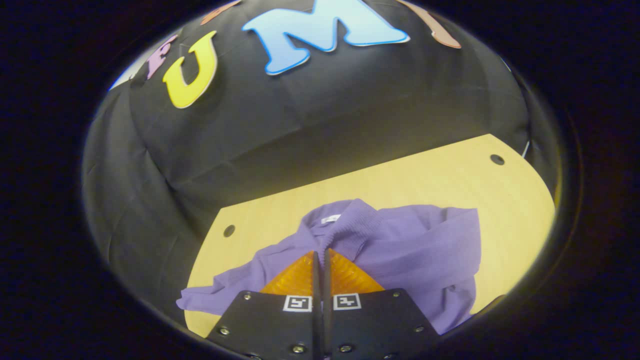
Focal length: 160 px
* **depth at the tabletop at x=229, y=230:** 18 in
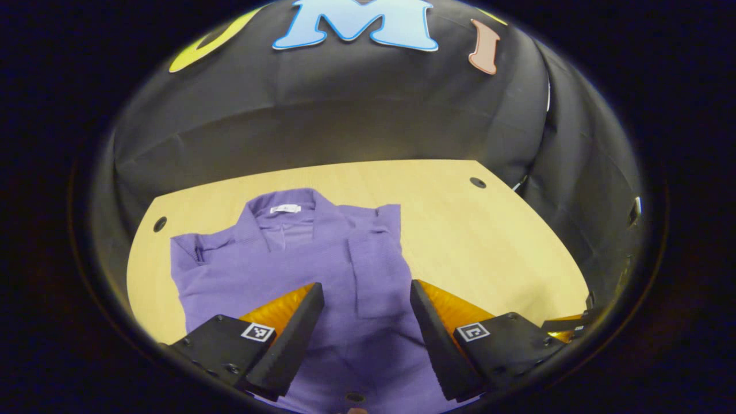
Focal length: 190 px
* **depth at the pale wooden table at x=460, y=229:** 13 in
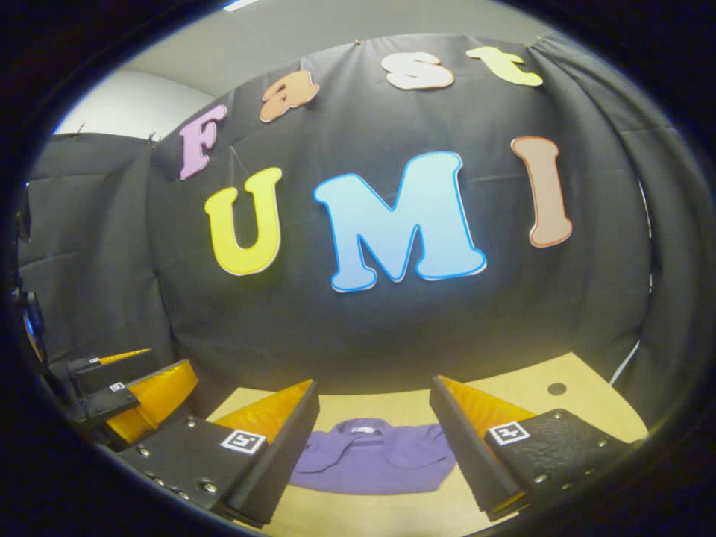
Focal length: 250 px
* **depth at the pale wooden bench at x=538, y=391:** 17 in
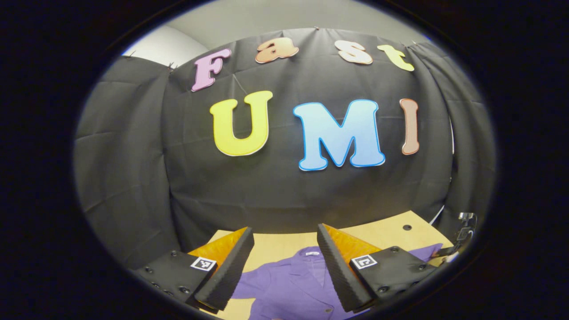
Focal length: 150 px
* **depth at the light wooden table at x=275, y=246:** 24 in
